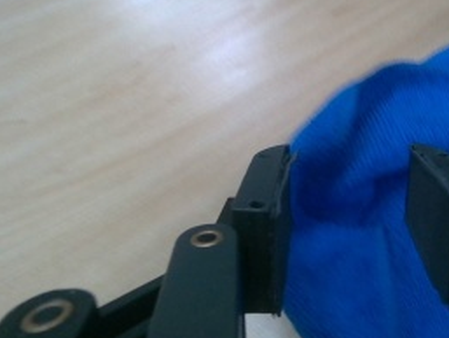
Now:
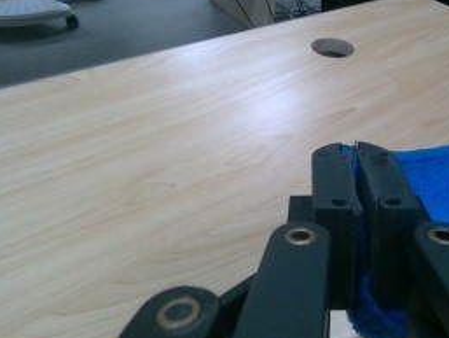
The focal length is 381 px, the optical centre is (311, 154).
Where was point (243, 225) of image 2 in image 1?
[106, 153]
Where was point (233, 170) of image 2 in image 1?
[99, 94]
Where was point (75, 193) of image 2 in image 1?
out of view
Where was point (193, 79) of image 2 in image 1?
out of view
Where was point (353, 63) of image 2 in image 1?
out of view
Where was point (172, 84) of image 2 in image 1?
[31, 9]
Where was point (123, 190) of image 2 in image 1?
out of view
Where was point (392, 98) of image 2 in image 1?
out of view
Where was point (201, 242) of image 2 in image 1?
[53, 180]
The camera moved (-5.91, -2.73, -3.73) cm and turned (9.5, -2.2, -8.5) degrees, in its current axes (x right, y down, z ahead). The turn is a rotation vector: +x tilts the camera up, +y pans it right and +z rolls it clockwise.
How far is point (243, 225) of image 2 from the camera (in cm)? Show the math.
Same point in image 1: (106, 153)
Lens distortion: small
Corrected for the turn = (106, 153) rotated by (-9.5, 2.2, 8.5) degrees = (121, 187)
Parallax in x = 121 - 243 = -122 px
Pixels from centre = 121 - 311 = -190 px
Depth = (focal length * move right - pixels from centre * move ahead) / parallax = (381 * (-5.91) - (-190) * (-3.73)) / (-122) = (-2251.71 - 708.7) / (-122) = -2960.41 / (-122) = 24.3 cm
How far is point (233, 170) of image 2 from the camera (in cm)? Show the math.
Same point in image 1: (99, 94)
Lens distortion: small
Corrected for the turn = (99, 94) rotated by (-9.5, 2.2, 8.5) degrees = (127, 130)
Parallax in x = 127 - 233 = -106 px
Pixels from centre = 127 - 311 = -184 px
Depth = (focal length * move right - pixels from centre * move ahead) / parallax = (381 * (-5.91) - (-184) * (-3.73)) / (-106) = (-2251.71 - 686.32) / (-106) = -2938.03 / (-106) = 27.7 cm
